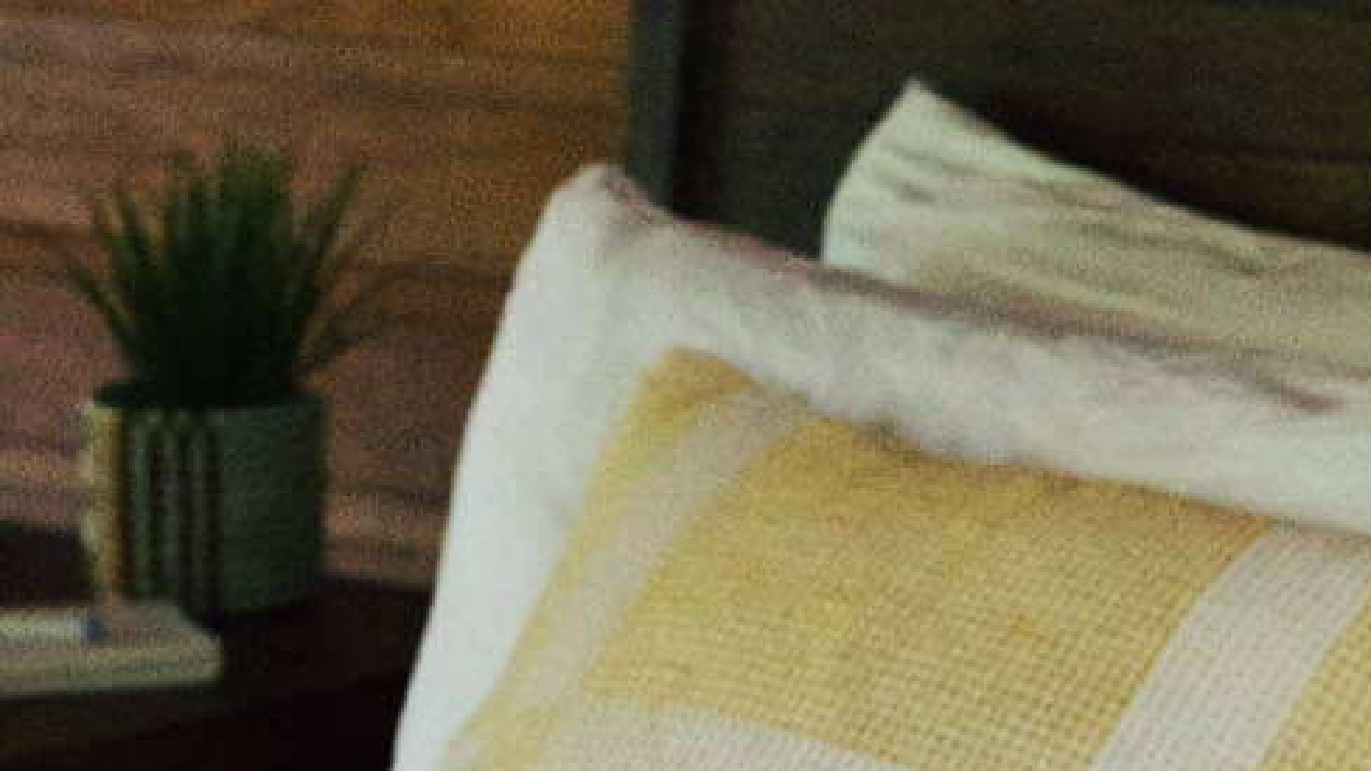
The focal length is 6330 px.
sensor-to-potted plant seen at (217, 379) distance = 2.66m.
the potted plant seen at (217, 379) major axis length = 0.20m.
